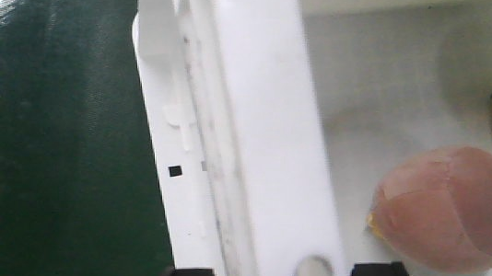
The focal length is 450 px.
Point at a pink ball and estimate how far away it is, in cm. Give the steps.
Pixel: (449, 210)
Edge pixels: (423, 264), (480, 150)
Apparent size = sqrt((480 - 423)^2 + (264 - 150)^2) = 127 px
Real size ≈ 7.5 cm
Depth = focal length * real size / apparent size = 450 * 7.5 / 127 = 26.6 cm
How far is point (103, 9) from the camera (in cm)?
28.6
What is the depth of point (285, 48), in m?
0.089
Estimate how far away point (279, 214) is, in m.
0.084
